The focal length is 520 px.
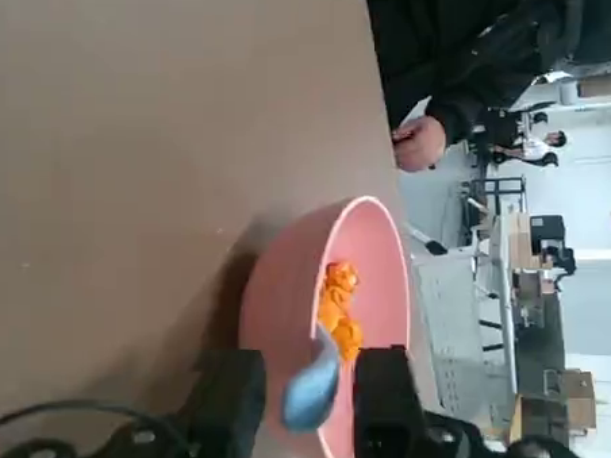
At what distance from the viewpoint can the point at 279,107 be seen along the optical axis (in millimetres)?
305

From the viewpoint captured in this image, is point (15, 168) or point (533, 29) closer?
point (15, 168)

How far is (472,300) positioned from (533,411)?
29.46 inches

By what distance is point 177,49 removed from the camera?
22.1 centimetres

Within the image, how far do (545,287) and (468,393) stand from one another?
73.2 cm

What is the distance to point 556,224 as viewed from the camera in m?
2.401

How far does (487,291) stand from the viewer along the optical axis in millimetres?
2487

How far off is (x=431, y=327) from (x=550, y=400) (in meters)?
0.677

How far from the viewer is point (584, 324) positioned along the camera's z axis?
15.511 ft

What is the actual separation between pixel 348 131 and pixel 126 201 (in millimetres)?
250

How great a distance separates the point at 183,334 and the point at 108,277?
48 mm

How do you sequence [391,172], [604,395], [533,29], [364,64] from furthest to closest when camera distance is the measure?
[604,395], [533,29], [391,172], [364,64]

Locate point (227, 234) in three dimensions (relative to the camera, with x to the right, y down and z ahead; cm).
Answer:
(-3.6, 0.2, 25.2)

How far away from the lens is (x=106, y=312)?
184 millimetres

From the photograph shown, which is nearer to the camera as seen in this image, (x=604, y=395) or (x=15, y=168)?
(x=15, y=168)

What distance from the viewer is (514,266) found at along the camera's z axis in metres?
2.367

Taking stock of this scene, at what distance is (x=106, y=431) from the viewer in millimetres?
183

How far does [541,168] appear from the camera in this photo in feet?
20.110

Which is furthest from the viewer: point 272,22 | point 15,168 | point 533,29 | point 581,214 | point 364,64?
point 581,214

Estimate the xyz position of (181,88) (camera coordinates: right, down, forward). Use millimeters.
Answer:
(-52, -60, 223)

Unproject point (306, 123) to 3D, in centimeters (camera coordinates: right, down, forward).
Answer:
(0.1, -6.9, 33.8)

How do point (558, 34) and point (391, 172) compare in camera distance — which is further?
point (558, 34)

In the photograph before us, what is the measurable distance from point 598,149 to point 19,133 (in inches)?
280.69
